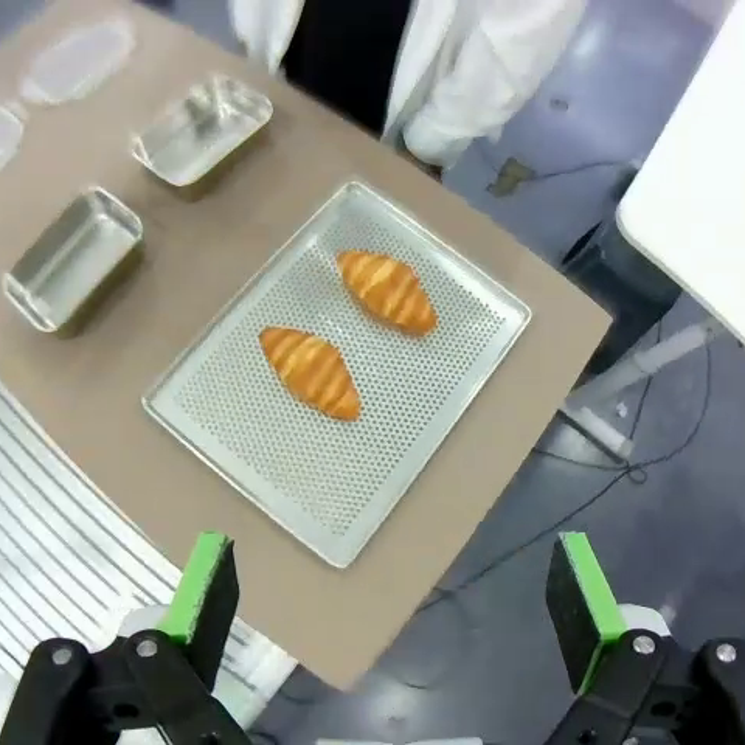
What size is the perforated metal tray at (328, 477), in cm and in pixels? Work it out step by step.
Actual size ≈ 40.4 cm
Edges: (239, 490), (438, 241)
Size in the image = √((438 − 239)² + (490 − 241)²) = 319 px
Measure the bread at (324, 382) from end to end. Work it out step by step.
Actual size ≈ 14.4 cm
Edges: (270, 328), (358, 415)
Size in the image = √((358 − 270)² + (415 − 328)²) = 124 px
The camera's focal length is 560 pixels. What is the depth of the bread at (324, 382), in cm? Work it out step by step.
Distance = focal length × actual size / size in the image = 560 × 14.4 / 124 = 65.0 cm
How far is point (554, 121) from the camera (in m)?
1.94
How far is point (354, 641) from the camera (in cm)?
59.6
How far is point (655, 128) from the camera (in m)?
2.03
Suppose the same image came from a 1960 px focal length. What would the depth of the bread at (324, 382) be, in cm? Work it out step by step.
Distance = focal length × actual size / size in the image = 1960 × 14.4 / 124 = 227.6 cm
